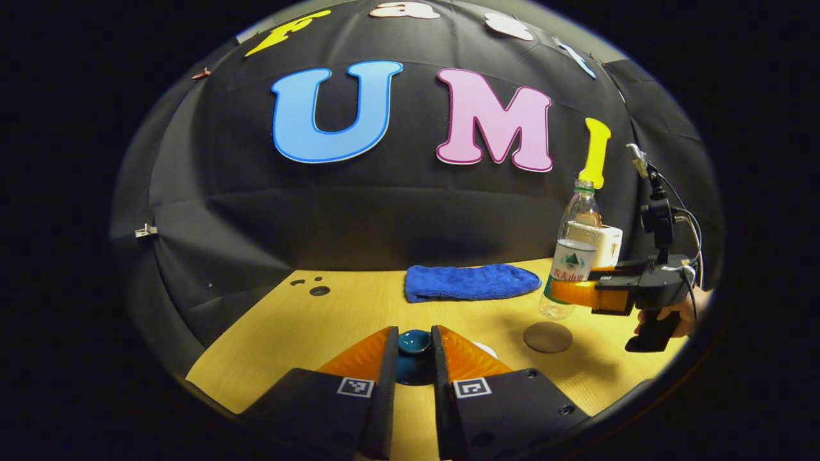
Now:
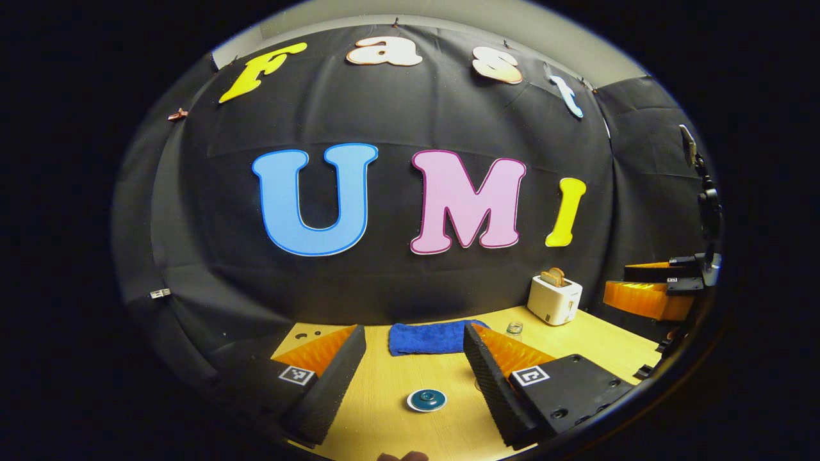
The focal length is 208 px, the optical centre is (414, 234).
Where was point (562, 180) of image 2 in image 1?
[588, 119]
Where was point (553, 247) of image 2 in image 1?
[586, 187]
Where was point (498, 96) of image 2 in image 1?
[513, 46]
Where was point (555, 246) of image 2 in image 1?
[589, 186]
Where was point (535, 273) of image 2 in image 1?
[569, 216]
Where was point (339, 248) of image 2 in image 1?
[354, 151]
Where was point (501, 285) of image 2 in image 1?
[535, 226]
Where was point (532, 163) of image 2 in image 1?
[556, 99]
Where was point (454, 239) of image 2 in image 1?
[485, 151]
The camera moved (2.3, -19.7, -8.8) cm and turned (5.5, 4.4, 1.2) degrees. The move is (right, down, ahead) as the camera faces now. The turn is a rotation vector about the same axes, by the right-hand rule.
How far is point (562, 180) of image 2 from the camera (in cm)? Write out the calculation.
Same point in image 1: (588, 119)
Lens distortion: too large to triangulate
Depth ~ 58.2 cm
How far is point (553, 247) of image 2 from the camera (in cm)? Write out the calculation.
Same point in image 1: (586, 187)
Lens distortion: too large to triangulate
Depth ~ 65.8 cm
